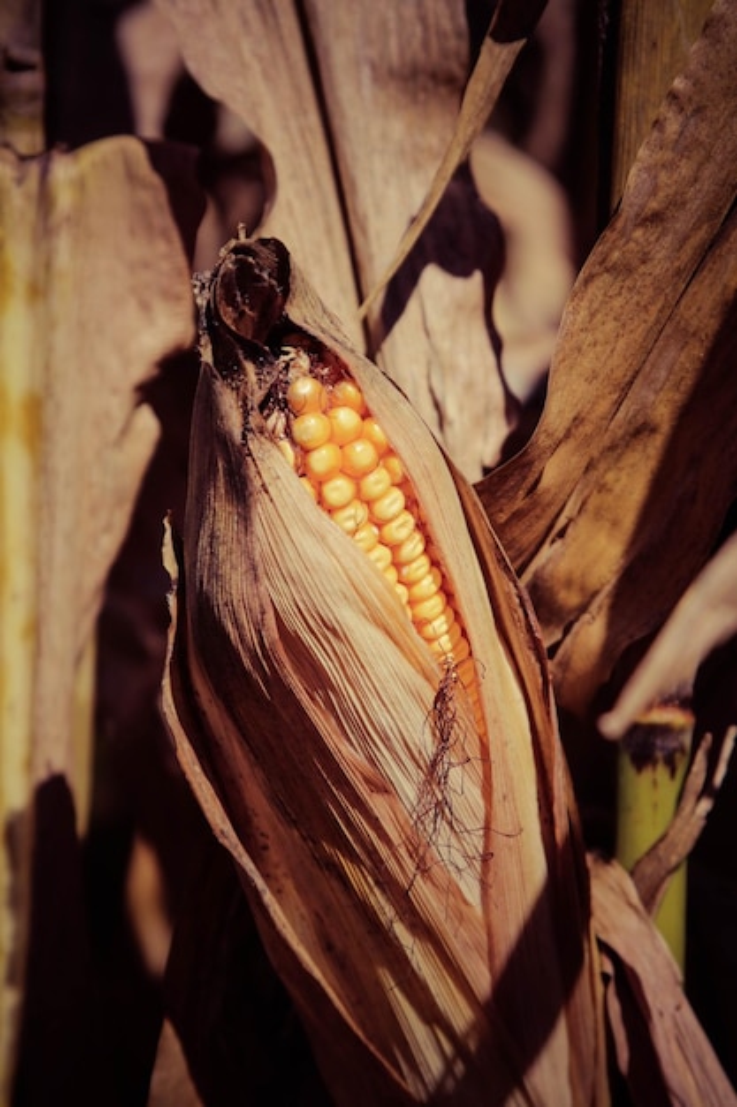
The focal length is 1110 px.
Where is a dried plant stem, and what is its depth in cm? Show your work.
Position in the image: (654, 805)
Edges: (651, 711), (681, 968)
Apparent size = √((681 − 651)² + (968 − 711)²) = 259 px
Physical size ≈ 7.4 cm
Distance = focal length × physical size / apparent size = 1110 × 7.4 / 259 = 31.7 cm
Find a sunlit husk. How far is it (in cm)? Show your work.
Position in the image: (356, 766)
Edges: (214, 278), (497, 1099)
Apparent size = √((497 − 214)² + (1099 − 278)²) = 868 px
Physical size ≈ 20.8 cm
Distance = focal length × physical size / apparent size = 1110 × 20.8 / 868 = 26.6 cm
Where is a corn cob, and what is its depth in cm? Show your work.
Position in the image: (368, 499)
Edges: (283, 347), (481, 732)
Apparent size = √((481 − 283)² + (732 − 347)²) = 433 px
Physical size ≈ 9.7 cm
Distance = focal length × physical size / apparent size = 1110 × 9.7 / 433 = 24.9 cm
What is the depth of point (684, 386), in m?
0.281
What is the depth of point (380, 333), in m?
0.334
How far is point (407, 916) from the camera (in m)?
0.270
